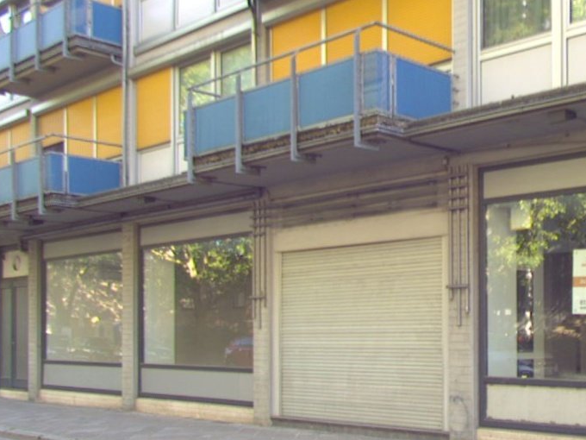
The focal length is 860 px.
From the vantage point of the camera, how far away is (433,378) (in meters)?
10.6

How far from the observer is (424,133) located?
962cm

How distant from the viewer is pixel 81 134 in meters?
18.4

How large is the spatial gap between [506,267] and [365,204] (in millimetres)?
2252

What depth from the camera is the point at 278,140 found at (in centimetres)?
1111

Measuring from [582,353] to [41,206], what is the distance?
12053 millimetres

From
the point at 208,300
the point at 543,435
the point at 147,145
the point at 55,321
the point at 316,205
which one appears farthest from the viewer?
the point at 208,300

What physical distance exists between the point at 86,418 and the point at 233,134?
6.91m

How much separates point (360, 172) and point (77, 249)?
8.32 meters

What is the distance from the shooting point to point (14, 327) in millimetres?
20409

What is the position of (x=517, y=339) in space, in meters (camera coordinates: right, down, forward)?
(2.83, 1.45, 10.52)

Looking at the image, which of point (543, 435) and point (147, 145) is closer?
point (543, 435)

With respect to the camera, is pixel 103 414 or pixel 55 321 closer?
pixel 103 414

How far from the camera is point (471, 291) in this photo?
10.2 metres

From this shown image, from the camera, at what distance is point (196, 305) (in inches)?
862

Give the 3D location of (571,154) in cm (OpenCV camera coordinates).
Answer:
(310, -73, 934)

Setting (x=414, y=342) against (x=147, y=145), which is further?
(x=147, y=145)

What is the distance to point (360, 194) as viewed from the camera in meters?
11.9

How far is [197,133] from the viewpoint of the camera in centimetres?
1246

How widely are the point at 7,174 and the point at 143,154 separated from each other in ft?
8.87

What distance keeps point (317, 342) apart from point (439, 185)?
3.09m

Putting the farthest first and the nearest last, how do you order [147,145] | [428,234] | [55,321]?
[55,321] > [147,145] > [428,234]

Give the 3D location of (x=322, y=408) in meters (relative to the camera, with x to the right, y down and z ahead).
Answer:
(0.42, 2.60, 12.17)
